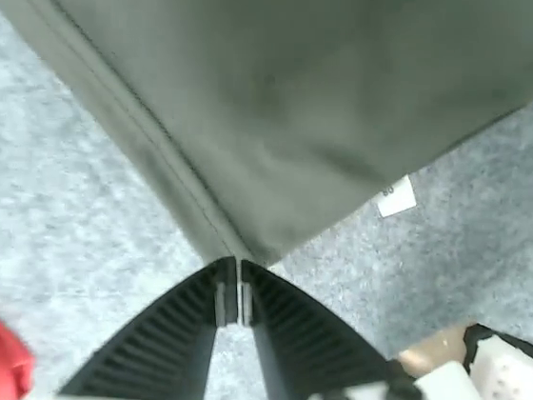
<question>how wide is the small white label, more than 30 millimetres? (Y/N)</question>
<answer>N</answer>
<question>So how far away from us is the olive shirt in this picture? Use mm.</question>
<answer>roughly 161 millimetres</answer>
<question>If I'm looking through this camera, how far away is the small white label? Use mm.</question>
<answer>roughly 191 millimetres</answer>
